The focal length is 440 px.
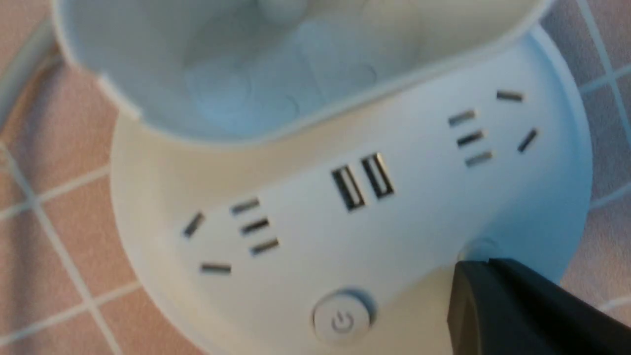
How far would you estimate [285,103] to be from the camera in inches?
4.96

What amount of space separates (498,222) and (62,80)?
0.134 m

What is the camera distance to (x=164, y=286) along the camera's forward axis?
119 mm

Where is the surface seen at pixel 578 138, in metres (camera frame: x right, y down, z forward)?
(0.072, -0.012, 0.124)

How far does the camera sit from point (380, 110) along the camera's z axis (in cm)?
11.6

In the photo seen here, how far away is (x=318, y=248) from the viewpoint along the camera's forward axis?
0.389 feet

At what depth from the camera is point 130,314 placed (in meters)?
0.146

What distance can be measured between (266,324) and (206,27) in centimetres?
8.3

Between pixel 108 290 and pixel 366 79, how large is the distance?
0.345 feet

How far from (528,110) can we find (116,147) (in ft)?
0.358

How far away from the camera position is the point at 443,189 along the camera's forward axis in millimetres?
120

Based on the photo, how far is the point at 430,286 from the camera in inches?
4.85

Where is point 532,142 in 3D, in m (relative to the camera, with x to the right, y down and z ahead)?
(0.058, -0.011, 0.121)

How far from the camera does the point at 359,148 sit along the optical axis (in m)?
0.116

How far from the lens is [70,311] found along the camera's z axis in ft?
0.473

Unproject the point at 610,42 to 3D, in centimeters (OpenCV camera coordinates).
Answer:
(9.6, -4.6, 14.6)

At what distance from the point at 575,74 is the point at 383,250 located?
0.295 feet

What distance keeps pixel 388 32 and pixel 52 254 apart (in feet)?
0.404
